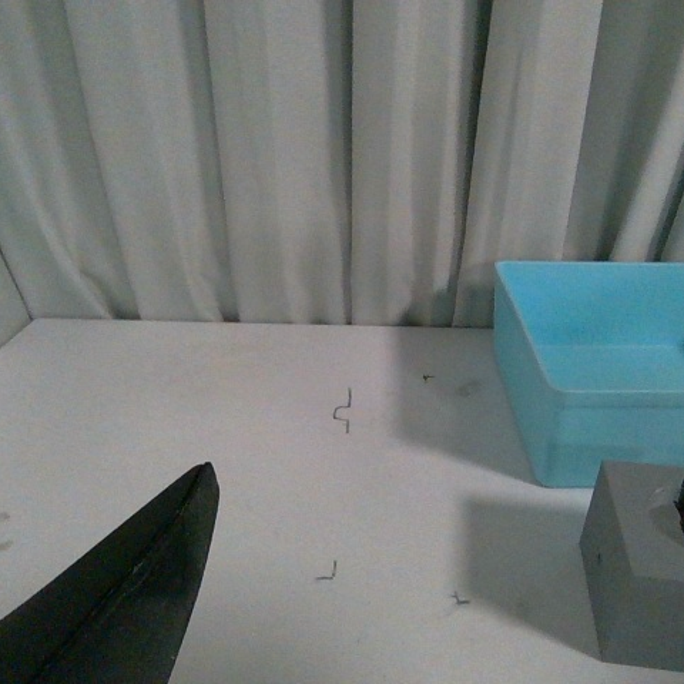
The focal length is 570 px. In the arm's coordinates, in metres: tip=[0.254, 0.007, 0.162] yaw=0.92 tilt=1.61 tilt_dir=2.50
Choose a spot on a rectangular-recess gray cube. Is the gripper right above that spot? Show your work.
Rectangular-recess gray cube: at (624, 587)
Where the gripper would land: below the image
Gap right in the image ≈ 0.127 m
Gap up in the image ≈ 0.131 m
Image right, in the arm's axes = (cos(yaw), sin(yaw)) = (cos(0.92), sin(0.92)) = (0.606, 0.796)
Image up, in the arm's axes = (-sin(yaw), cos(yaw)) = (-0.796, 0.606)
Move = gap right × image right + gap up × image up = 0.127 × (0.606, 0.796) + 0.131 × (-0.796, 0.606) = (-0.027, 0.180) m
New position = tip + move = (0.254, 0.007) + (-0.027, 0.180) = (0.227, 0.187) m
Distance to move = √((-0.027)² + 0.180²) = 0.182 m
Lined up (within 0.02 m)? 0.182 ≥ 0.02, so no
